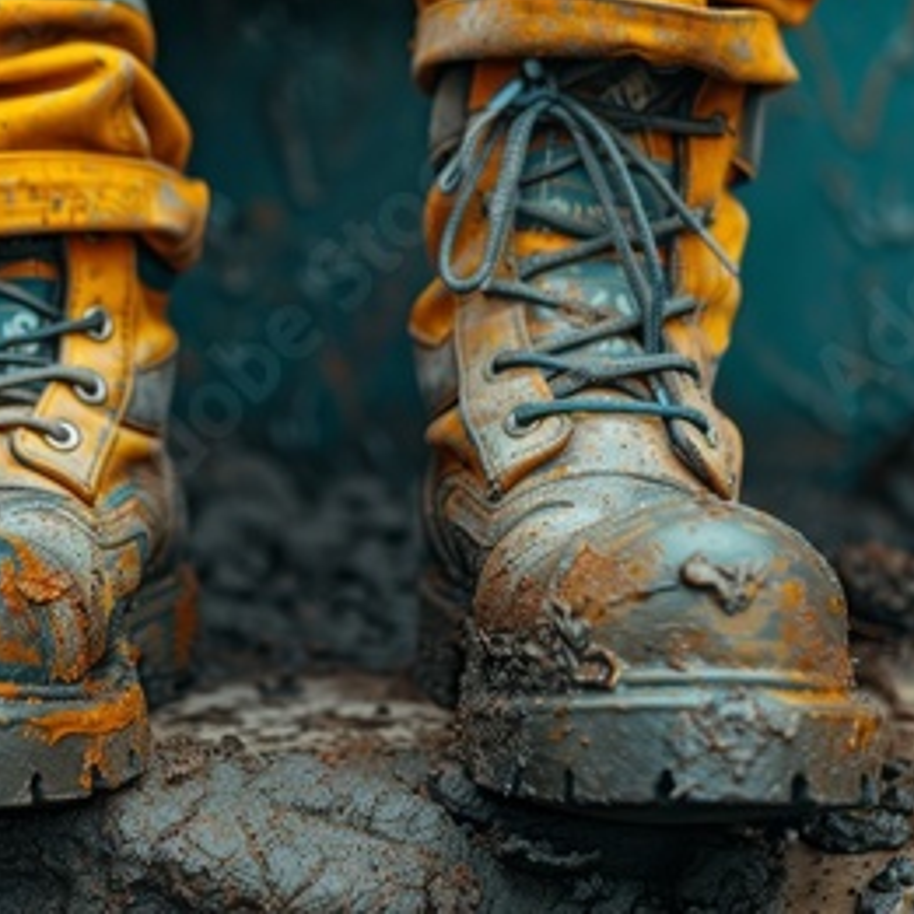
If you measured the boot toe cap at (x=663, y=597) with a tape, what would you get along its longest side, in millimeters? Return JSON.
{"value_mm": 98}

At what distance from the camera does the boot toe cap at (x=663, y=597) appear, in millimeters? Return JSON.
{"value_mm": 869}

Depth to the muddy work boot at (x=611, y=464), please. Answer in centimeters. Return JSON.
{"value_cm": 94.5}

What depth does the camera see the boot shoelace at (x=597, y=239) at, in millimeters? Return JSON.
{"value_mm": 986}

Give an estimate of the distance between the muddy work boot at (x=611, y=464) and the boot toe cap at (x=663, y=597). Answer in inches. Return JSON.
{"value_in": 3.3}

